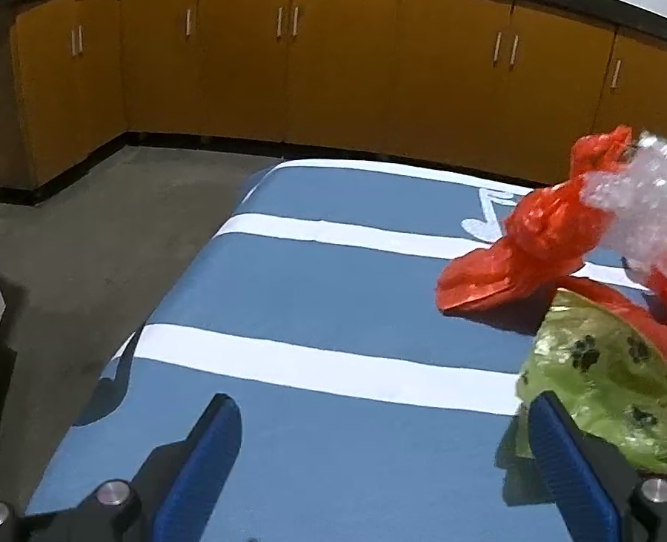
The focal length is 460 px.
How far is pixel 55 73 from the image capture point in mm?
1315

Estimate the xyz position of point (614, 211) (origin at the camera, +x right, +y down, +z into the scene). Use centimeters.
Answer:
(10.3, -2.3, 14.5)

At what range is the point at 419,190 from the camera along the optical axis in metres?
0.40

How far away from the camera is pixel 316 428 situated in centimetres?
19.5

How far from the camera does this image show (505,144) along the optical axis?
1528 mm

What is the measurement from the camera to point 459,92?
57.70 inches

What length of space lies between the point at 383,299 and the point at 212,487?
19.3 centimetres

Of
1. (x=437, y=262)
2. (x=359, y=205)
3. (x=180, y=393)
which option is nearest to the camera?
(x=180, y=393)

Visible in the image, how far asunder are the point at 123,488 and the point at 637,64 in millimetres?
1763

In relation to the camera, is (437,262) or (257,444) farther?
(437,262)

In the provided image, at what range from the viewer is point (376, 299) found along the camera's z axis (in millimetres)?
273

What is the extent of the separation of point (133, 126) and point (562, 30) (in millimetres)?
1760

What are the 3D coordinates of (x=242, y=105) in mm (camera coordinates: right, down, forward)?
(-364, -640, 1670)

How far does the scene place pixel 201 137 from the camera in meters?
1.85

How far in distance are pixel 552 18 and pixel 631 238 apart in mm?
1503

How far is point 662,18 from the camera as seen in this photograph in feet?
4.78

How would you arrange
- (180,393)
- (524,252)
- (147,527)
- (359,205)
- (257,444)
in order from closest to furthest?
(147,527)
(257,444)
(180,393)
(524,252)
(359,205)

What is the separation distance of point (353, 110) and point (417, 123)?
239mm

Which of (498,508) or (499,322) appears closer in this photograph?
(498,508)

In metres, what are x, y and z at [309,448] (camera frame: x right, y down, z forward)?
(-0.012, 0.076, 0.186)

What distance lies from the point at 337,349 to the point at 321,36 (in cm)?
150.5

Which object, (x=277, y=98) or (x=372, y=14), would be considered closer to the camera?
(x=372, y=14)

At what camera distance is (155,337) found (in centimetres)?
23.7
